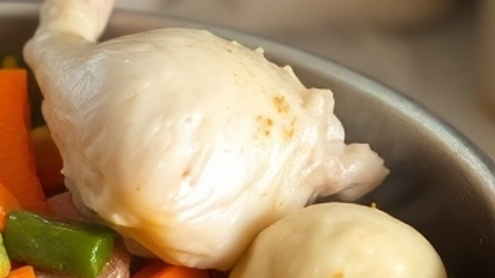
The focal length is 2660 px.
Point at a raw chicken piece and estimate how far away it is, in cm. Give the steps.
Position in the image: (185, 130)
Edge pixels: (29, 49), (360, 194)
Apparent size = √((360 − 29)² + (194 − 49)²) = 361 px
Physical size ≈ 10.4 cm
Depth = focal length × physical size / apparent size = 2660 × 10.4 / 361 = 76.6 cm
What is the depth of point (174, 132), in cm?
75.6
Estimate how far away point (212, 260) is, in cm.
77.0
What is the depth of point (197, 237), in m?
0.761
